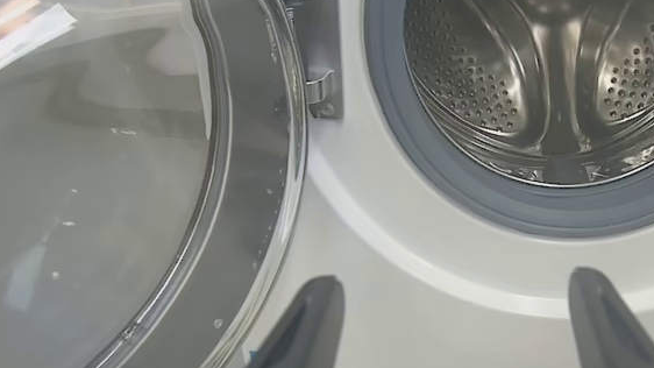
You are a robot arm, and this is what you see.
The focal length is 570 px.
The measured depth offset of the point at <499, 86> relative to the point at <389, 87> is 29 cm.
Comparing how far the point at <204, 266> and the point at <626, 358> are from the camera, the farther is the point at <204, 266>.
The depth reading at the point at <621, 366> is 7 cm.
